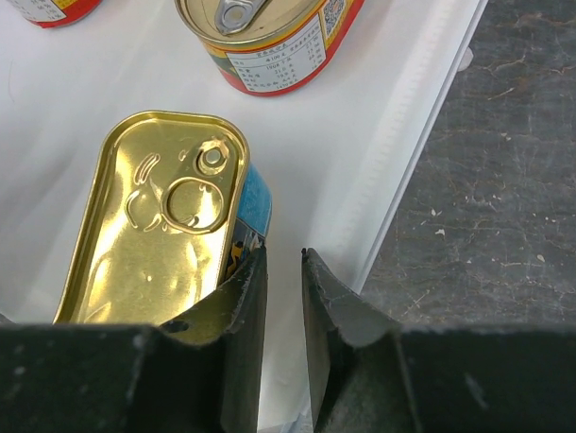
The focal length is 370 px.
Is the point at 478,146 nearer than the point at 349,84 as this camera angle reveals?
No

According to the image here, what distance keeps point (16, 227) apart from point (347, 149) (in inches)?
6.72

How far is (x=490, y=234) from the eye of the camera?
431 mm

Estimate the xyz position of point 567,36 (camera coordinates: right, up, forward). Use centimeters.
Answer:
(34.7, 22.4, 45.6)

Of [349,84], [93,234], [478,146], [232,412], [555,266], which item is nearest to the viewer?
[232,412]

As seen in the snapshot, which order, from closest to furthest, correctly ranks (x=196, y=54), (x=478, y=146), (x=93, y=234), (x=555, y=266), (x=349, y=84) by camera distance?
(x=93, y=234), (x=349, y=84), (x=196, y=54), (x=555, y=266), (x=478, y=146)

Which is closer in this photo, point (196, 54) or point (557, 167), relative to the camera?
point (196, 54)

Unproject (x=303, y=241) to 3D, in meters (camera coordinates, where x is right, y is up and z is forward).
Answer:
(0.007, -0.011, 0.158)

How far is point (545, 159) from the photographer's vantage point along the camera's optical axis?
43.5 cm

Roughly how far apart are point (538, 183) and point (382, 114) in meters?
0.371

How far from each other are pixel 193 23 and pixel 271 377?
0.478ft

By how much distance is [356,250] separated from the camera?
0.151 metres

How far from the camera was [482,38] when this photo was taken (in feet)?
1.559

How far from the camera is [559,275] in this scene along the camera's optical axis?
41.1cm

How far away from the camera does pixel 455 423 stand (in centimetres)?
2.9

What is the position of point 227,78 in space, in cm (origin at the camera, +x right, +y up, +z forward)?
(-2.9, 6.5, 17.4)

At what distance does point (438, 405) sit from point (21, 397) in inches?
1.35

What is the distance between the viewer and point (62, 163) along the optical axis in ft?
0.625

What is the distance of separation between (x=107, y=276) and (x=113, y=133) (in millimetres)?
49

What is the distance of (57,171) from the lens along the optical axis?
19.0cm

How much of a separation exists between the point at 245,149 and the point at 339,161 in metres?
0.057

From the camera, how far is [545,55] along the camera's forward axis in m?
0.457
